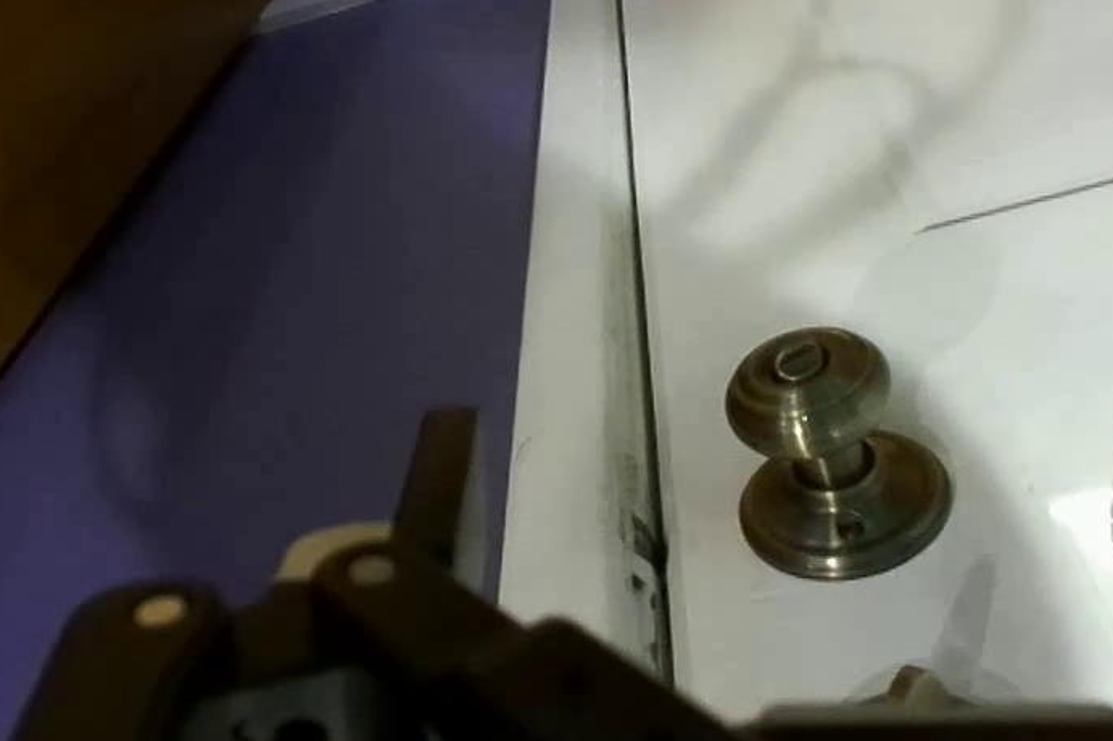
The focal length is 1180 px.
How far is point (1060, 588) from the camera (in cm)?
33.6
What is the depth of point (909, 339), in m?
0.454
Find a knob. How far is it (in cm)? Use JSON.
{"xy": [846, 498], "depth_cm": 36.9}
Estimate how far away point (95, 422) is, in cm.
59.1
